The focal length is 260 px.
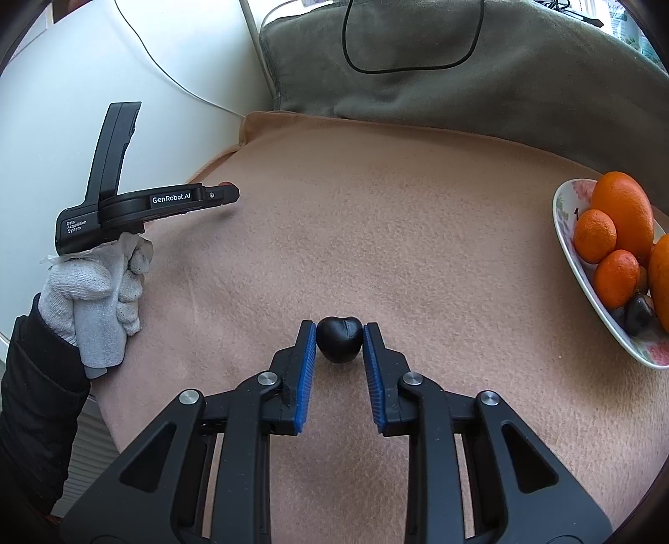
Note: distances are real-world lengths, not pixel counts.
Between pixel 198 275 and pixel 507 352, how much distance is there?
0.774 ft

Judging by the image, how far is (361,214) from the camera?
0.689 ft

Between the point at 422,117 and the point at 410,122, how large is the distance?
0.019 meters

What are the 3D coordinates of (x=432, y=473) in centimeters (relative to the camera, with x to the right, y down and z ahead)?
(2.1, 4.5, 3.9)

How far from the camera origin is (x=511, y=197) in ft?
0.607

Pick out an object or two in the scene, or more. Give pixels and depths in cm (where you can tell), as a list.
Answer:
- dark plum (338, 343): 11.7 cm
- bowl (562, 218)

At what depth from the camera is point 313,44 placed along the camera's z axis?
267mm

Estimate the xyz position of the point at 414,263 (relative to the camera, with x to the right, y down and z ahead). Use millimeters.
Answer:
(53, -1, 167)

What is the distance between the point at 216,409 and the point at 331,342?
64 millimetres

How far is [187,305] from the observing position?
0.183 meters

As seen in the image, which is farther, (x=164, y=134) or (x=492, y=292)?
(x=164, y=134)

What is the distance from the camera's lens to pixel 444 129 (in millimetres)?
259

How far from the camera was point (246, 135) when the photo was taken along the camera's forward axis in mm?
384

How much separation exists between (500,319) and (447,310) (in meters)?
0.034

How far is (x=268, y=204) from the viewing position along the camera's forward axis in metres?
0.253

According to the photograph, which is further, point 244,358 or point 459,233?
point 459,233

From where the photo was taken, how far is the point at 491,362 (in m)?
0.111

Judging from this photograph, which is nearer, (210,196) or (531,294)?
(531,294)
